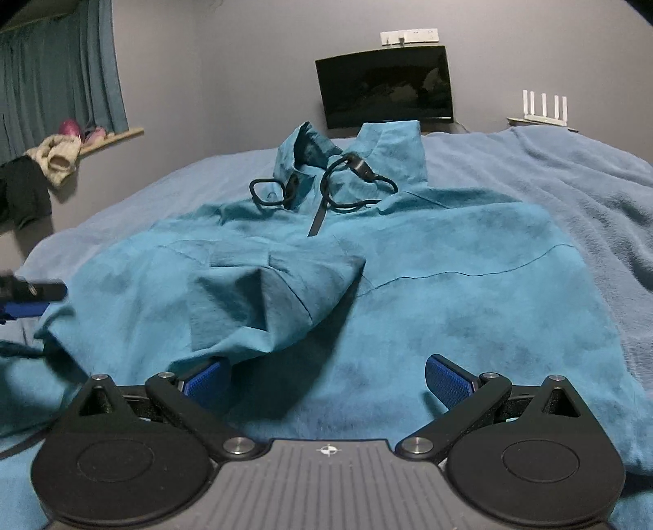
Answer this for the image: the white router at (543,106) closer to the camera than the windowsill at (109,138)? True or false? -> True
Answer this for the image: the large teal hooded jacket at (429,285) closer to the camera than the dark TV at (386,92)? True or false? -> True
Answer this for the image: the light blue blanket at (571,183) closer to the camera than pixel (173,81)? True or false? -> True
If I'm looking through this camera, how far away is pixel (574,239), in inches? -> 10.5in
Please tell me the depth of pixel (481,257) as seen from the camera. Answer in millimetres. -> 265mm
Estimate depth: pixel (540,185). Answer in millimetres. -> 401mm
